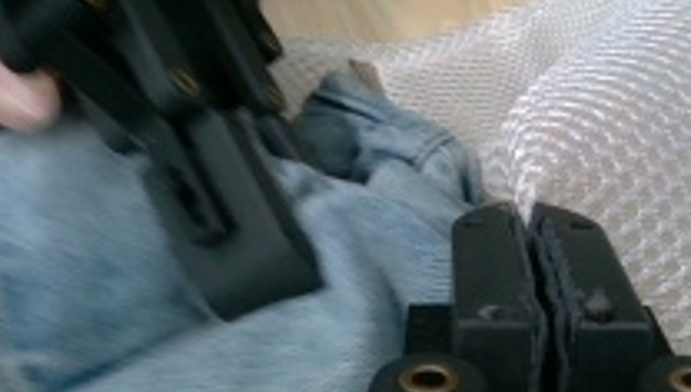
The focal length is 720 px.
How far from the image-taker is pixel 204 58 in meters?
0.170

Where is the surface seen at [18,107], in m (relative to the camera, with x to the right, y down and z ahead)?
(-0.067, -0.018, 0.162)

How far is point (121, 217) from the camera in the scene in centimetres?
17.7

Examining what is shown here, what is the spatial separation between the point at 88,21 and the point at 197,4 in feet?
0.126

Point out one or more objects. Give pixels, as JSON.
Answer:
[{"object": "denim jeans", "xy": [28, 373]}]

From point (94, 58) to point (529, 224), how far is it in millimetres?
88

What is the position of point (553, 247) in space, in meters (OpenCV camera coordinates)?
(0.027, 0.007, 0.092)

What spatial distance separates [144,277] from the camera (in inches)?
6.97

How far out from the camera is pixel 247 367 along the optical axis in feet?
0.537

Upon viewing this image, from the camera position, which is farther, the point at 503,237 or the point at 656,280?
the point at 656,280

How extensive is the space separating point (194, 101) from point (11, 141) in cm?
5.7

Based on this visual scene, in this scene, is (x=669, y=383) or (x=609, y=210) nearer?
(x=669, y=383)

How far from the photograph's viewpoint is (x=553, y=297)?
3.37 inches

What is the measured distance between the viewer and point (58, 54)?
0.143m

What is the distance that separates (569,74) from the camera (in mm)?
149

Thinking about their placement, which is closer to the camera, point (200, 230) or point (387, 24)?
point (200, 230)

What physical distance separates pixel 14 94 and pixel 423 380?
0.123 metres

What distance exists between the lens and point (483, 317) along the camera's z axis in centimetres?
7.7
